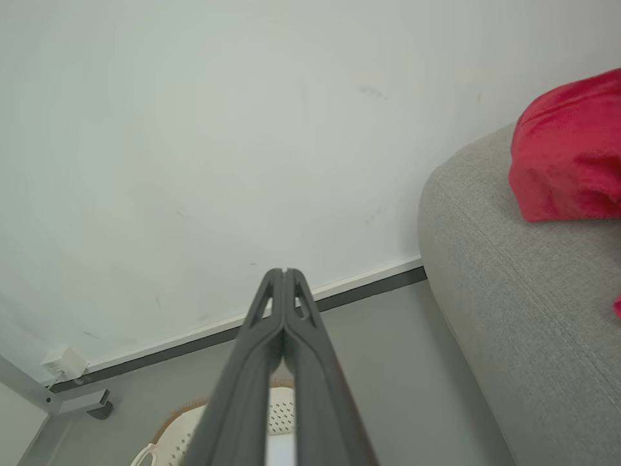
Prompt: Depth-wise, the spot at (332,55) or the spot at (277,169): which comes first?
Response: The spot at (332,55).

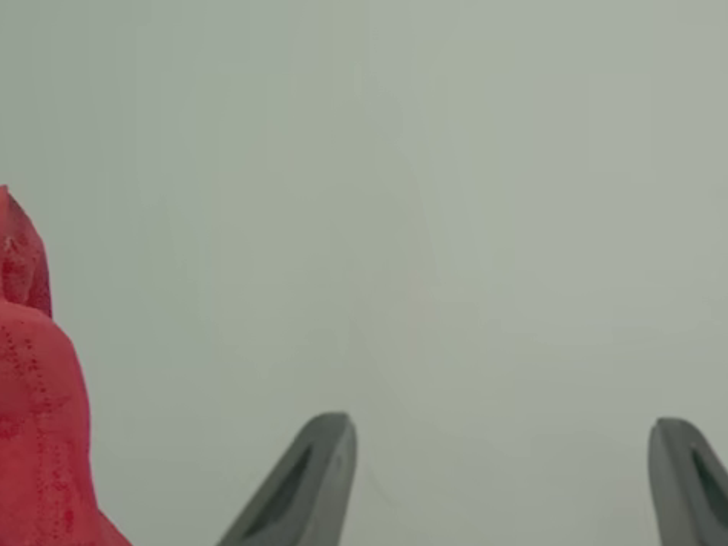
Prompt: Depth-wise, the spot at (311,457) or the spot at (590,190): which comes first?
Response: The spot at (311,457).

